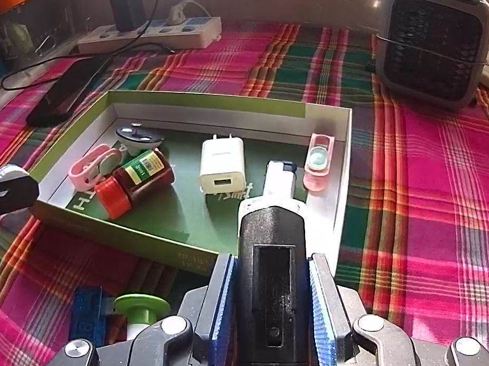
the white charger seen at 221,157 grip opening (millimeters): 33
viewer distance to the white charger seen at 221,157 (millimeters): 237
